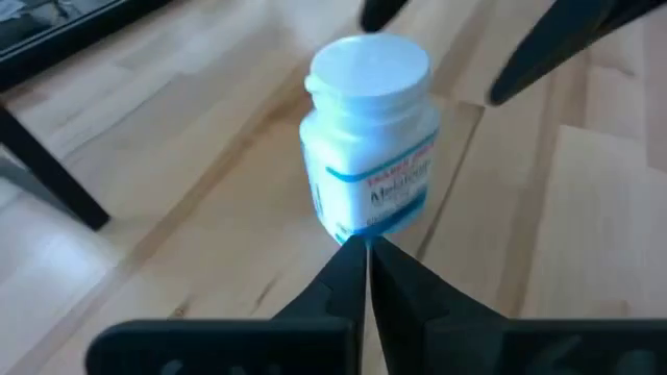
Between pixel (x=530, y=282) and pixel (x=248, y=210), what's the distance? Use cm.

13.8 centimeters

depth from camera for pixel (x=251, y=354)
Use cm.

3.6 centimeters

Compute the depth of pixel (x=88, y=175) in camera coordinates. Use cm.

20.7 centimeters

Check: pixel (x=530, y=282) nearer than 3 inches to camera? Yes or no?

No

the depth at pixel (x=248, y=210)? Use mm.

180 millimeters

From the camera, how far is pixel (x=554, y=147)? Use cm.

19.1 centimeters

